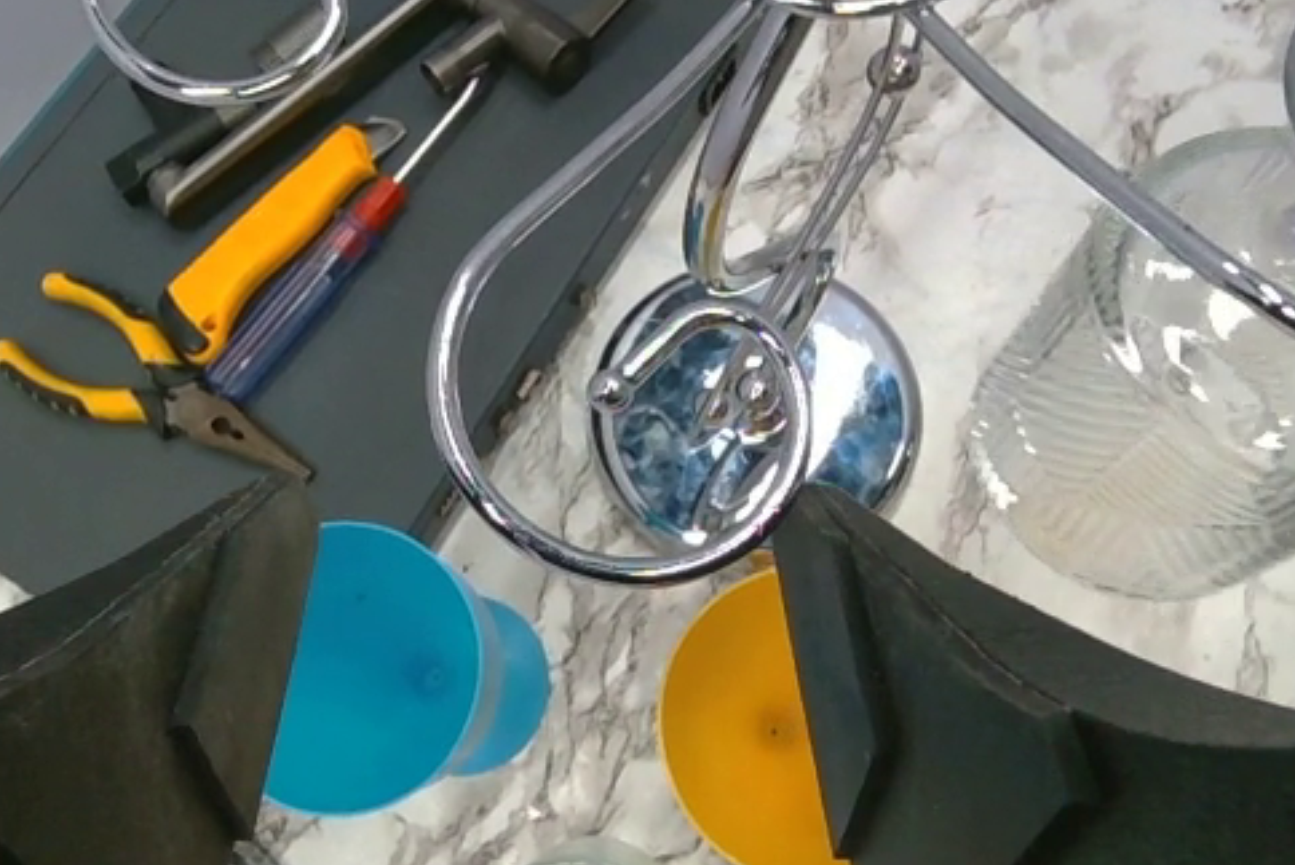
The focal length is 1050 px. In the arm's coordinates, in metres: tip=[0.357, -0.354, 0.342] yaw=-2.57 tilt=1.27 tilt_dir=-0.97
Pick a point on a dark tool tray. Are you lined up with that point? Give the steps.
Dark tool tray: at (49, 494)
Where the gripper would land if lowered vertically: (651, 707)
Error right in the image ≈ -0.261 m
Error up in the image ≈ 0.087 m
Image right, in the arm's axes = (cos(yaw), sin(yaw)) = (cos(-2.57), sin(-2.57)) = (-0.841, -0.541)
Image up, in the arm's axes = (-sin(yaw), cos(yaw)) = (0.541, -0.841)
Move = error right × image right + error up × image up = -0.261 × (-0.841, -0.541) + 0.087 × (0.541, -0.841) = (0.267, 0.068) m
Goal = tip + move = (0.357, -0.354) + (0.267, 0.068) = (0.624, -0.286) m
Length of the move = √(0.267² + 0.068²) = 0.276 m
Lined up (within 0.02 m)? 0.276 ≥ 0.02, so no
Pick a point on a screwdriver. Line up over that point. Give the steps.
Screwdriver: at (298, 298)
Where the gripper would land if lowered vertically: (651, 707)
Error right in the image ≈ -0.148 m
Error up in the image ≈ 0.167 m
Image right, in the arm's axes = (cos(yaw), sin(yaw)) = (cos(-2.57), sin(-2.57)) = (-0.841, -0.541)
Image up, in the arm's axes = (-sin(yaw), cos(yaw)) = (0.541, -0.841)
Move = error right × image right + error up × image up = -0.148 × (-0.841, -0.541) + 0.167 × (0.541, -0.841) = (0.215, -0.060) m
Goal = tip + move = (0.357, -0.354) + (0.215, -0.060) = (0.572, -0.414) m
Length of the move = √(0.215² + (-0.060)²) = 0.223 m
Lined up before moving (within 0.02 m)? 0.223 ≥ 0.02, so no
